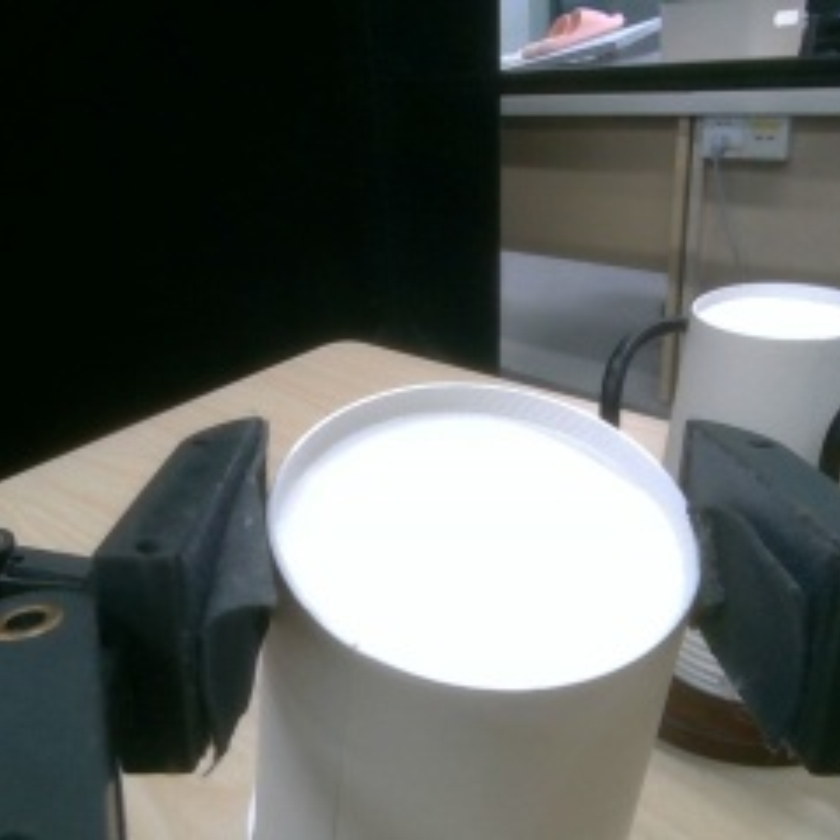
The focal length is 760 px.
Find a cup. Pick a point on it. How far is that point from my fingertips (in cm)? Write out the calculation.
Where the fingertips would meet: at (461, 464), depth ≈ 11.2 cm
Cup: at (474, 593), depth ≈ 8.3 cm
Forward = object depth - fingertip depth = 8.3 - 11.2 = -2.9 cm
Right of the fingertips ≈ -0.1 cm
Down from the fingertips ≈ 1.2 cm
Distance = √(forward² + right² + down²) = √((-2.9)² + (-0.1)² + 1.2²) = 3.1 cm
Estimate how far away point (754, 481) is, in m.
0.083
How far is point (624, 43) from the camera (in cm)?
173.9
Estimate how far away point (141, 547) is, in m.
0.068
